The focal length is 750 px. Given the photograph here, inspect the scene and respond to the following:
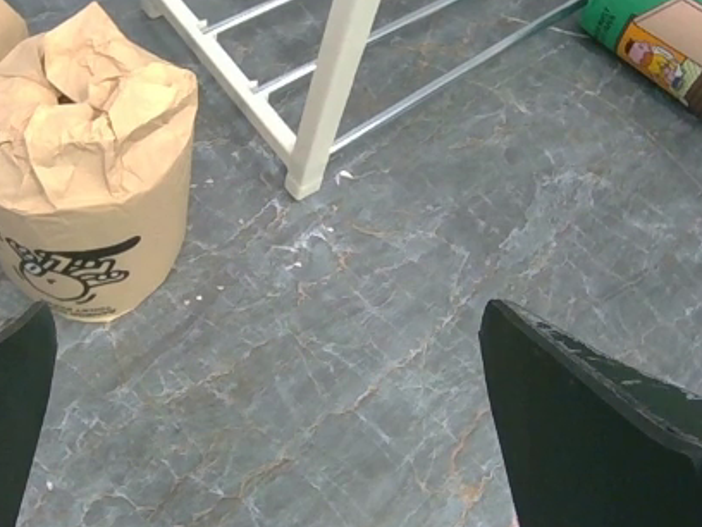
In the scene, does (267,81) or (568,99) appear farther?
(568,99)

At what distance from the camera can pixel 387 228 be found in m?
0.456

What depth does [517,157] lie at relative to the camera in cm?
50.3

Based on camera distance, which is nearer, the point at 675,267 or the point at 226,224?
the point at 226,224

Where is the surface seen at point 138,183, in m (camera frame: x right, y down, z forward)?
(-0.090, -0.034, 0.305)

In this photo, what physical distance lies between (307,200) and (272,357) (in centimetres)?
10.3

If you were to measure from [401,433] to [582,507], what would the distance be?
0.970ft

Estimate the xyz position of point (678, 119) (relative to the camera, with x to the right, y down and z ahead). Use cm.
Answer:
(23.3, -10.4, 55.2)

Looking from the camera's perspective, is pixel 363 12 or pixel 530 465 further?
pixel 363 12

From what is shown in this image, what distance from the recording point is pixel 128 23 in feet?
1.604

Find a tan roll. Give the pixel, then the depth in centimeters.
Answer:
(78, 183), 29.2 centimeters

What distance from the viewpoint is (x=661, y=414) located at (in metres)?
0.094

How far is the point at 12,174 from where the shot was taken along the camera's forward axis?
0.288m

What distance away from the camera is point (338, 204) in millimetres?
456

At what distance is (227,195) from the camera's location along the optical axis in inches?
17.41

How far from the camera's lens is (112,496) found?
13.83 inches

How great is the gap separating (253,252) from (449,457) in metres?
0.154

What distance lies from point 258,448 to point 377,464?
0.200ft
